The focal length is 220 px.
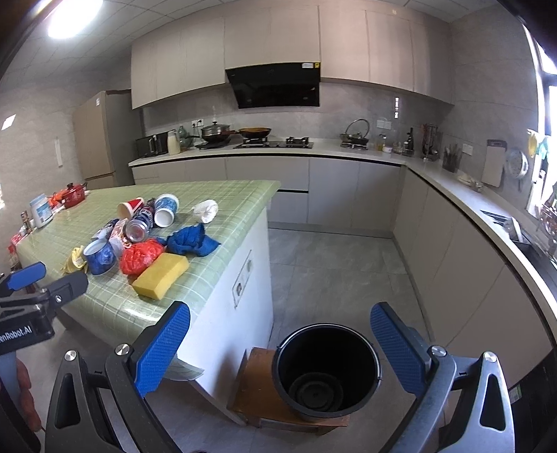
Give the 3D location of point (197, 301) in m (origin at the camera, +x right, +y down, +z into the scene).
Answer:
(-0.133, 0.121, 0.322)

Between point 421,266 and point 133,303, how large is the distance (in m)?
1.608

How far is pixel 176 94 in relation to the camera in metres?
1.864

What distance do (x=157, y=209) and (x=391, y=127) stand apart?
91.40 inches

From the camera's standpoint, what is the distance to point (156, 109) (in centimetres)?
224.1

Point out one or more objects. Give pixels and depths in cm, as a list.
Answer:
- black bin [326,371]: 54.7 cm

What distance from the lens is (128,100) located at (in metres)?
1.913

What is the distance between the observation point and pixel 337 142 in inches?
83.85

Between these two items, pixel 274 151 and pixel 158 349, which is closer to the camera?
pixel 158 349

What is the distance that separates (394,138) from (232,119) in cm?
179.5

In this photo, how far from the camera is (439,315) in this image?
0.937 metres

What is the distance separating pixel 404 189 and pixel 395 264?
673 mm

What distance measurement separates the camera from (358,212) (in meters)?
1.930

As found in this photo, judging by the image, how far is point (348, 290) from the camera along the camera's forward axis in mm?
1438

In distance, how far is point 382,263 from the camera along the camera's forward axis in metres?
1.685

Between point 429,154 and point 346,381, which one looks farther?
point 429,154

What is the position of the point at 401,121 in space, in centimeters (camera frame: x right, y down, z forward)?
(131.1, -114.8, 186.5)

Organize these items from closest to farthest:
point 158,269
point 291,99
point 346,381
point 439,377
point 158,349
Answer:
point 439,377
point 158,349
point 158,269
point 346,381
point 291,99
